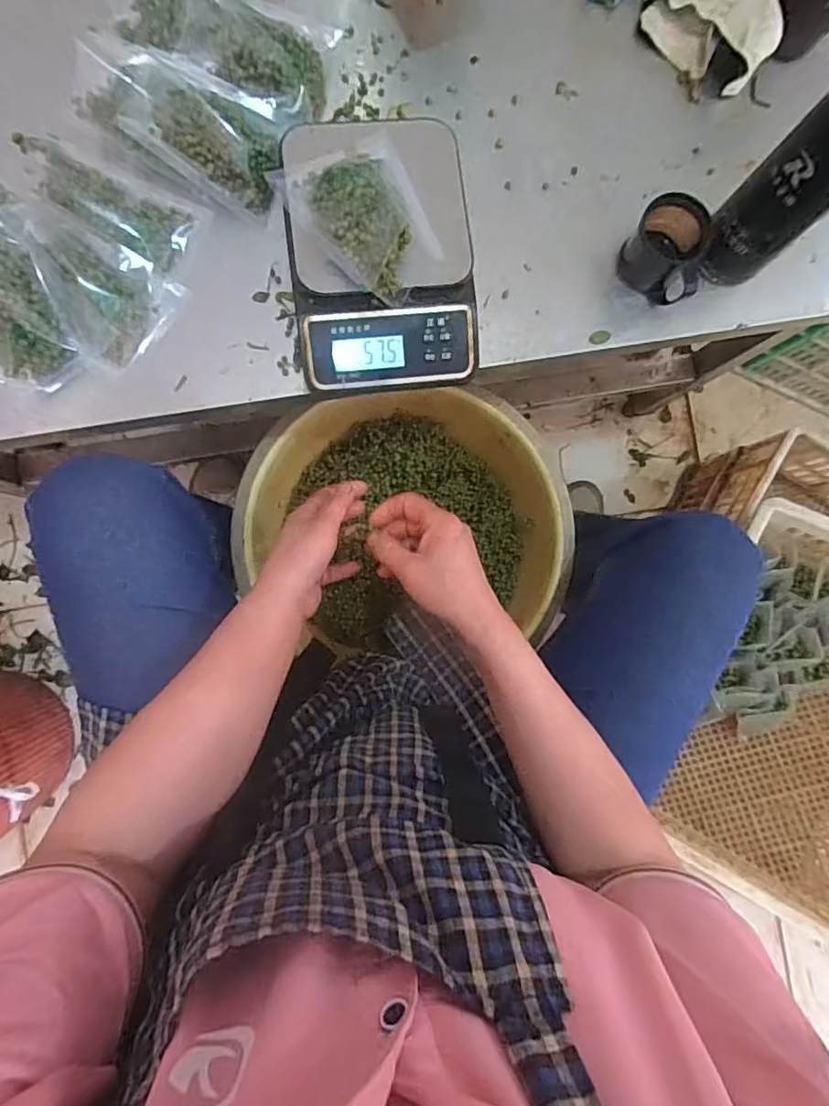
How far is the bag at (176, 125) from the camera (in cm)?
46.5
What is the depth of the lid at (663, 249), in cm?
50.8
